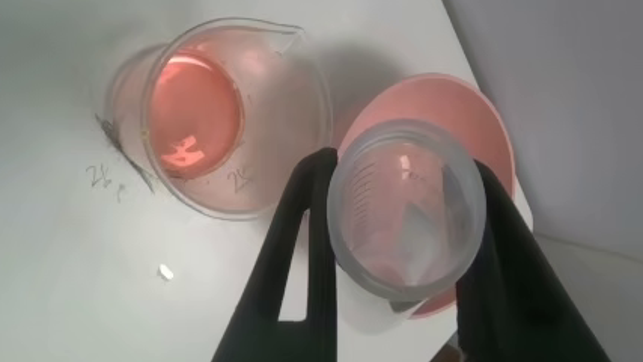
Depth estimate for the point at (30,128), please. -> ~25.2 cm.
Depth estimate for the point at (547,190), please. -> ~42.1 cm.
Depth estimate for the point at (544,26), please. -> ~31.7 cm.
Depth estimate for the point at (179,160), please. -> ~28.8 cm.
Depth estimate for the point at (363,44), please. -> ~34.0 cm.
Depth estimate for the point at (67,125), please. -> ~26.0 cm.
